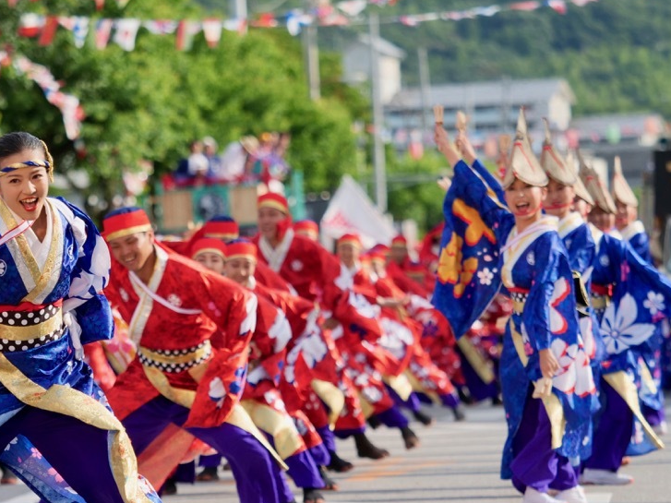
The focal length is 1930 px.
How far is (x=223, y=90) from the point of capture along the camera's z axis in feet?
171

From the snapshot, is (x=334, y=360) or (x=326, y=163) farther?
(x=326, y=163)

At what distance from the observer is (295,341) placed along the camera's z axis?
42.0ft

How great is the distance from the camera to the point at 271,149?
36442 mm

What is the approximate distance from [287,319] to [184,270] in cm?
257

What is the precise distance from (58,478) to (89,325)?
0.57 m

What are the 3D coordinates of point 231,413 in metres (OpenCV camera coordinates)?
(-0.52, 0.80, 9.55)

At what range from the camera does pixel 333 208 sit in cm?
2962

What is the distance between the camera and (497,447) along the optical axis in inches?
598

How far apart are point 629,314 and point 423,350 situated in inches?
236

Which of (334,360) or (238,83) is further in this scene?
(238,83)

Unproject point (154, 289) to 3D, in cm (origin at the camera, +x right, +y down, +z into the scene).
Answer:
(-87, 18, 928)

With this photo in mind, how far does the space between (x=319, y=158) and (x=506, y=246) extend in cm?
5495

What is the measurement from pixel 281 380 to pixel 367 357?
3668 millimetres

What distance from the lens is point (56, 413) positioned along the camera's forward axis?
260 inches

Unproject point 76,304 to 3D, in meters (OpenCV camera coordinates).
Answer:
(-0.92, 0.19, 6.83)

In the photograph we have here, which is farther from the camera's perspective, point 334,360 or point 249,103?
point 249,103

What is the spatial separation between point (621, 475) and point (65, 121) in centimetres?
1594

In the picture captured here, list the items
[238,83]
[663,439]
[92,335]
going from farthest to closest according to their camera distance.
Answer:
[238,83]
[663,439]
[92,335]

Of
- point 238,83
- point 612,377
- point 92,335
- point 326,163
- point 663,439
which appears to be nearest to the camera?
point 92,335

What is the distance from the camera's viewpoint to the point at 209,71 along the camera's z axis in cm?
4836

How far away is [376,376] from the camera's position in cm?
1520

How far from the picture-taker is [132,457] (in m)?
6.69
